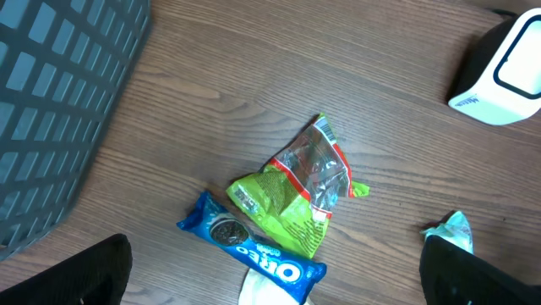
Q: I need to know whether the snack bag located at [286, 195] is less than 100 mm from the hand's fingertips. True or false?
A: False.
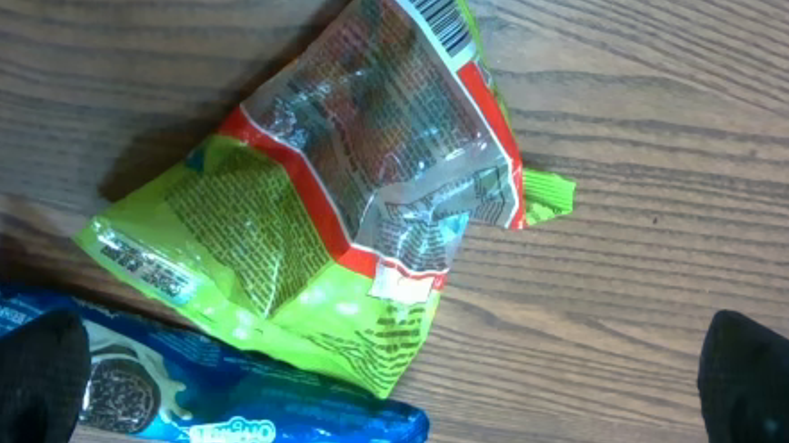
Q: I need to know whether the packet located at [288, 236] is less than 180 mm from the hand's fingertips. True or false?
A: True.
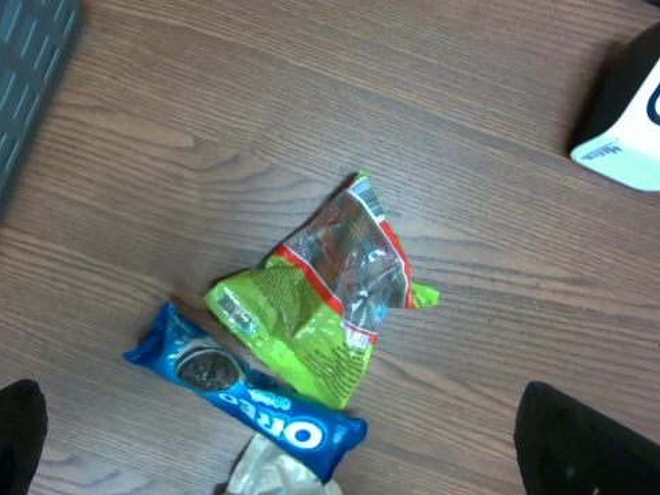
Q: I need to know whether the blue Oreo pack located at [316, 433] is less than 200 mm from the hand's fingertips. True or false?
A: False.
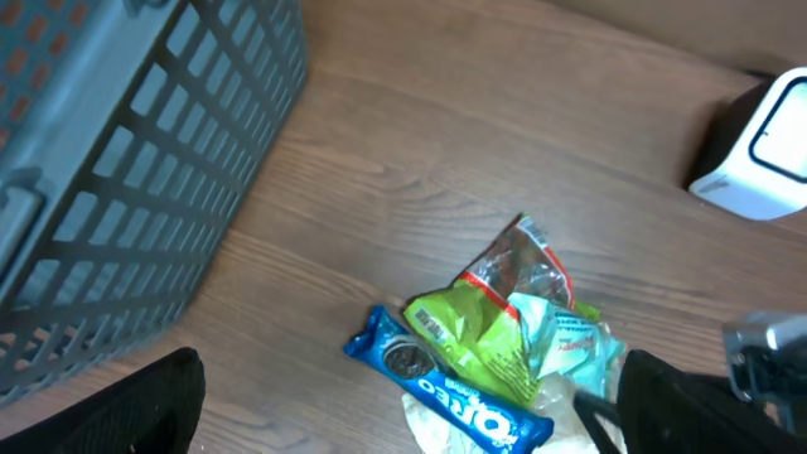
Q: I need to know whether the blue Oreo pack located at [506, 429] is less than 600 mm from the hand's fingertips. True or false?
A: True.
